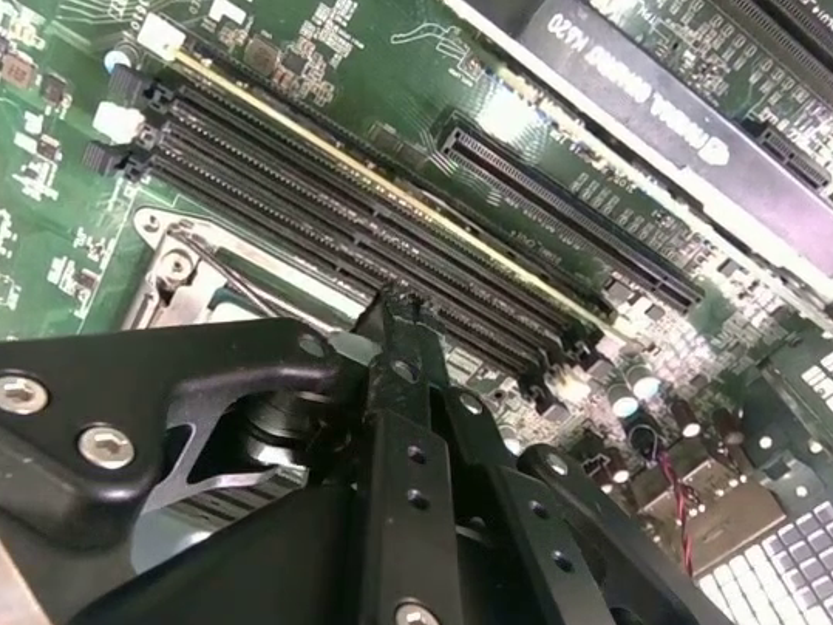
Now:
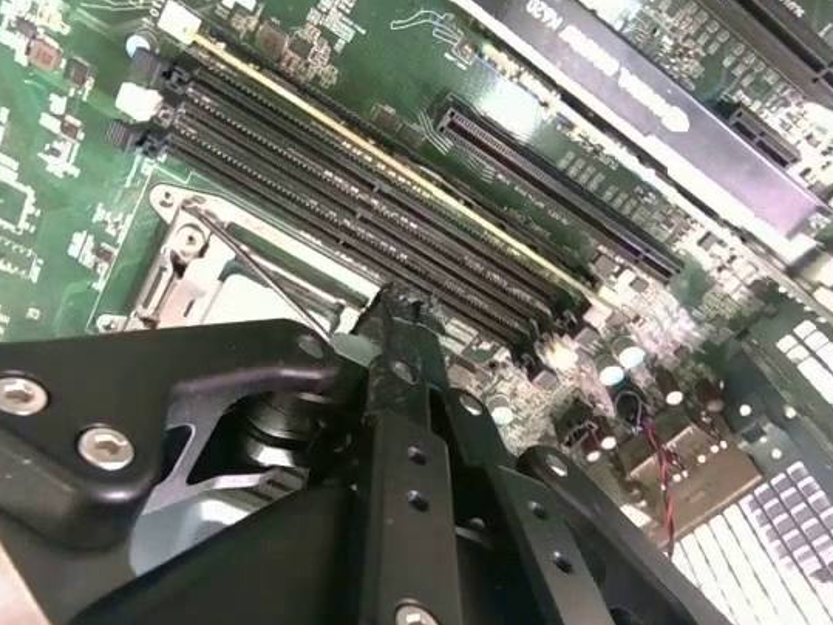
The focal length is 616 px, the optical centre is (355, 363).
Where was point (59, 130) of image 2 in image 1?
[35, 151]
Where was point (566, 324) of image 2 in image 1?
[578, 355]
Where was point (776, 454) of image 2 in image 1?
[801, 491]
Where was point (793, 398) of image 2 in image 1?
[818, 431]
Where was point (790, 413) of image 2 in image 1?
[815, 448]
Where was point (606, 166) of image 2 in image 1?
[622, 188]
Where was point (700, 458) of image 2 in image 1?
[718, 492]
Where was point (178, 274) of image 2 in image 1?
[165, 302]
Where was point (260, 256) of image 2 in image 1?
[252, 283]
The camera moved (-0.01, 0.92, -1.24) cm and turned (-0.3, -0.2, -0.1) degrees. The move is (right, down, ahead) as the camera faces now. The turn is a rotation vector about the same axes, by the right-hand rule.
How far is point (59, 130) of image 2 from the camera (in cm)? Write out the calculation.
In image 1: (35, 151)
Lens distortion: small
With the camera's turn undone = (35, 151) rotated by (0.3, 0.2, 0.1) degrees = (38, 147)
Parallax in x = 38 - 59 = -21 px
Pixels from centre = 38 - 355 = -317 px
Depth = (focal length · move right - pixels from centre · move ahead) / parallax = (616 · (-0.01) - (-317) · (-1.24)) / (-21) = (-6.16 - 393.08) / (-21) = -399.24 / (-21) = 19.0 cm
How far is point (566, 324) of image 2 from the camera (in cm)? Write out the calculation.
In image 1: (578, 355)
Lens distortion: small
With the camera's turn undone = (578, 355) rotated by (0.3, 0.2, 0.1) degrees = (580, 352)
Parallax in y = 352 - 324 = 28 px
Pixels from centre = 352 - 363 = -11 px
Depth = (focal length · move down - pixels from centre · move ahead) / parallax = (616 · 0.92 - (-11) · (-1.24)) / 28 = (566.72 - 13.64) / 28 = 553.08 / 28 = 19.8 cm
